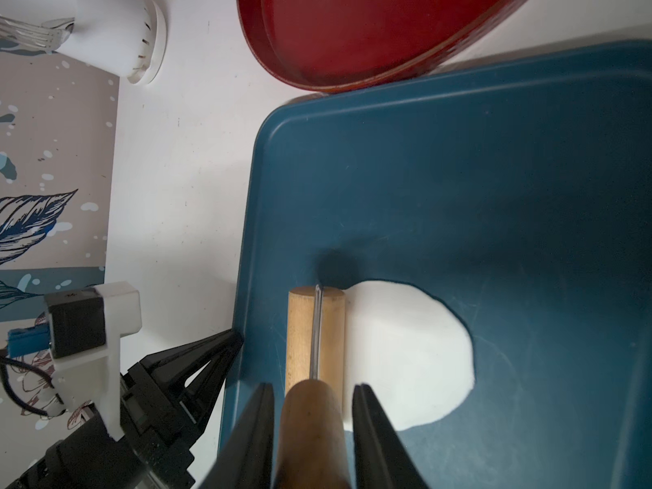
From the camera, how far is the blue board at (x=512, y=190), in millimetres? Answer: 153
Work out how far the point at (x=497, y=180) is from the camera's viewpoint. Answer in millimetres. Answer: 157
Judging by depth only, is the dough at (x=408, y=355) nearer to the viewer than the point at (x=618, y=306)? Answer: No.
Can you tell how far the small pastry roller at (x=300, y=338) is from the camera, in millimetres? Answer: 169
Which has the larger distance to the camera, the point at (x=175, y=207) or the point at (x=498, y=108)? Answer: point at (x=175, y=207)
